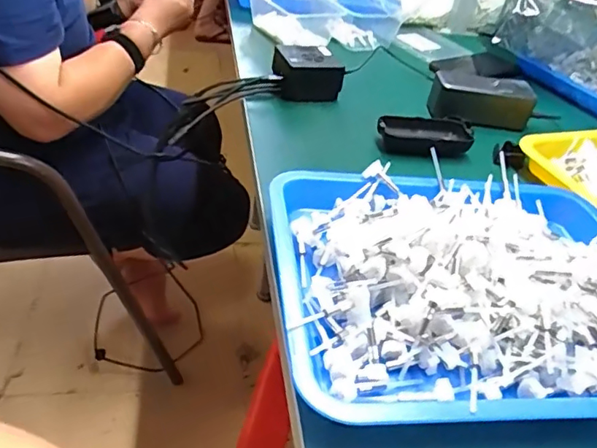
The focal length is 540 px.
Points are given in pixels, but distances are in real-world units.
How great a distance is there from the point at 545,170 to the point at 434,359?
370mm

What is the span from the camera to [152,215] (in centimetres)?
88.4

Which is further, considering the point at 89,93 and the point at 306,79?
the point at 89,93

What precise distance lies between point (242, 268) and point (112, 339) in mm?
357

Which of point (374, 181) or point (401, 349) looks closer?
point (401, 349)

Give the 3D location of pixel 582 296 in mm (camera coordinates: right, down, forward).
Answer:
(209, 54, 395)

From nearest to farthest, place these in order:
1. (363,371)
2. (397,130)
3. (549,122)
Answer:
(363,371) → (397,130) → (549,122)

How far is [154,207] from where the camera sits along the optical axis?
0.87m

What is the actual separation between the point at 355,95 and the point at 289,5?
1.105 feet

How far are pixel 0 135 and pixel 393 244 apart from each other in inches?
24.18

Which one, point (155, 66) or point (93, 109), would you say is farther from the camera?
point (155, 66)

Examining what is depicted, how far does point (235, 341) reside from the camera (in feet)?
4.28

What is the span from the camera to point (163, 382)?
1199 mm

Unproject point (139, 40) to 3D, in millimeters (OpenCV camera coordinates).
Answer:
(-256, -294, 860)

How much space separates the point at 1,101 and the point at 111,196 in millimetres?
202

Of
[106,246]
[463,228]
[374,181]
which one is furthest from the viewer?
[106,246]

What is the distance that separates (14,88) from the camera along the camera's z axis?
71.1 cm

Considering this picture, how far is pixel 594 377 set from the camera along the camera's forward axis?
369 millimetres

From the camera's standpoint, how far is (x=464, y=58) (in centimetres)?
96.2

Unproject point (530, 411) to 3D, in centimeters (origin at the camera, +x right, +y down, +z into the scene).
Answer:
(14.3, 11.5, 33.0)

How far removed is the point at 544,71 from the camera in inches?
33.81

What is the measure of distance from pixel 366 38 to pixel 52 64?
0.52 meters

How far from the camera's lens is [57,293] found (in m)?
1.40
